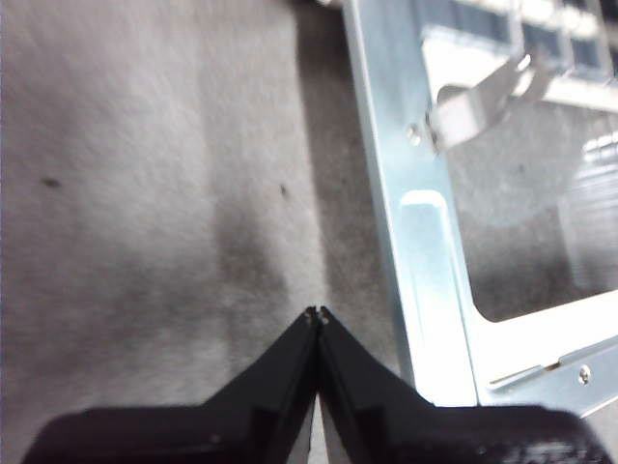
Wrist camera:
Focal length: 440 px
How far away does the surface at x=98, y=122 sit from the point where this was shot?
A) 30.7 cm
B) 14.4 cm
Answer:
B)
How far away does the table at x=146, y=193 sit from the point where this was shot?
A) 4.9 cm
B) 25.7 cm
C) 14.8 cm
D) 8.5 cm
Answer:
C)
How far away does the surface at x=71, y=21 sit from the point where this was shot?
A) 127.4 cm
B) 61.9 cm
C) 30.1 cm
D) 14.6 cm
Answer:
D)
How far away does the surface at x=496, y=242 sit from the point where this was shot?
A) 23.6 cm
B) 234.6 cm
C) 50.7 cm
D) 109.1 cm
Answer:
A)
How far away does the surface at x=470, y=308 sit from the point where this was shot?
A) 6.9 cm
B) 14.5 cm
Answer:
B)
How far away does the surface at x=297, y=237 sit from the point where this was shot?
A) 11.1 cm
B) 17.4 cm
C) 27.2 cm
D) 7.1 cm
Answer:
B)
